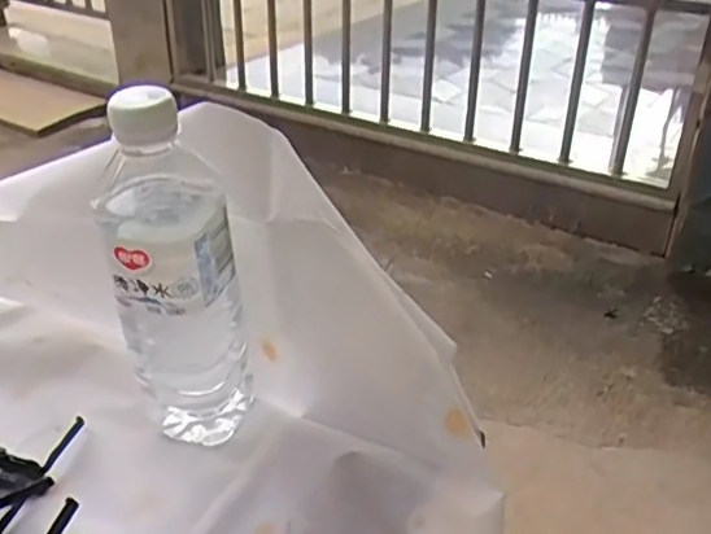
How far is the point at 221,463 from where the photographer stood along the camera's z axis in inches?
17.44

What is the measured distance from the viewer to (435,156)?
5.992 feet

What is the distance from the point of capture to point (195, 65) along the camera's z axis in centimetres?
215.4

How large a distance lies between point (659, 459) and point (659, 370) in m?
0.23

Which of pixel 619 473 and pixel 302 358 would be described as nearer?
pixel 302 358

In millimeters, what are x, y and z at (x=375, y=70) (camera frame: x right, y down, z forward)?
(53, -514, 1980)

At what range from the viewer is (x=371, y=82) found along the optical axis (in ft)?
6.52

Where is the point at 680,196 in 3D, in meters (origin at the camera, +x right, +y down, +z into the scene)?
(0.666, -0.145, 1.551)

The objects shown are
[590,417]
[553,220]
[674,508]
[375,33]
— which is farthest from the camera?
[375,33]

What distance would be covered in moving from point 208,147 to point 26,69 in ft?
8.09

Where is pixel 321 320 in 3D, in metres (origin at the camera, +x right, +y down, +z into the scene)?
(-0.020, 0.031, 0.430)

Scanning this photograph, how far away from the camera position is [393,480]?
413mm

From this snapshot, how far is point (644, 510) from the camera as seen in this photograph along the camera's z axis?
3.439ft

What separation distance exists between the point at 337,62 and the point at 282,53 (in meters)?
0.19

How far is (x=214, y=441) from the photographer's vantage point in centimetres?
45.8

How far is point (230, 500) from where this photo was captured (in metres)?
0.42

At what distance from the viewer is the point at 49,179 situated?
1.499 ft

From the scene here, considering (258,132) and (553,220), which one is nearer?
(258,132)

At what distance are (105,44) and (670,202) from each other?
6.720 feet

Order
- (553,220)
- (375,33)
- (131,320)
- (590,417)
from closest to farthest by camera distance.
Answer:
1. (131,320)
2. (590,417)
3. (553,220)
4. (375,33)

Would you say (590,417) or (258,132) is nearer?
(258,132)

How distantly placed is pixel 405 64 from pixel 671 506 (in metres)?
1.33

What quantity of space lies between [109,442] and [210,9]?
2.06m
